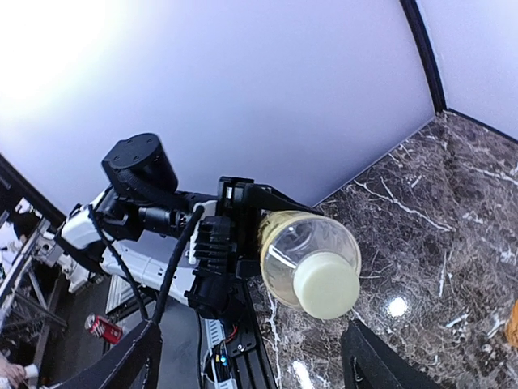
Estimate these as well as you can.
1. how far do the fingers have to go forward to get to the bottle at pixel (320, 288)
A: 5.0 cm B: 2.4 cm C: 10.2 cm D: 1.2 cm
B
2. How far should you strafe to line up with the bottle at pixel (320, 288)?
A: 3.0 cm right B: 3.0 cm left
A
